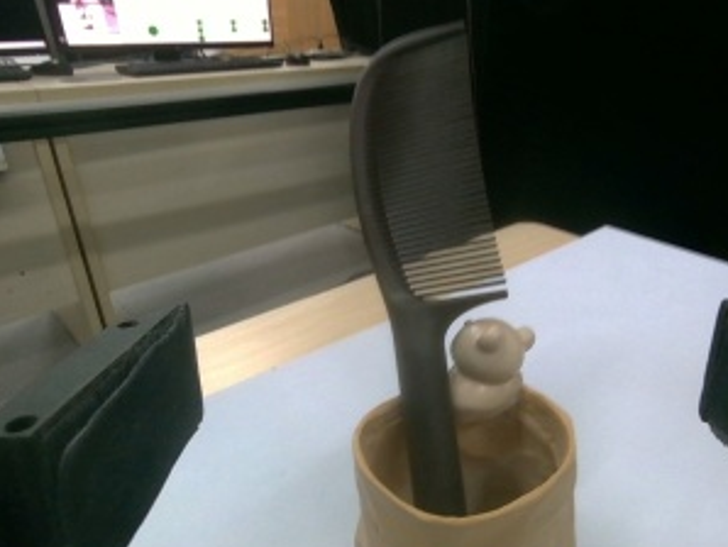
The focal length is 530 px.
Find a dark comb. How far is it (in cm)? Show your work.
Pixel: (423, 225)
Edge pixels: (377, 279), (500, 261)
Size in pixels = √((500 - 377)² + (279 - 261)²) = 124 px
Real size ≈ 4.5 cm
Depth = focal length · real size / size in pixels = 530 · 4.5 / 124 = 19.2 cm
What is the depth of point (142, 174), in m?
1.261
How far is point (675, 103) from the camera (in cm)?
75.4
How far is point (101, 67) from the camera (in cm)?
136.5
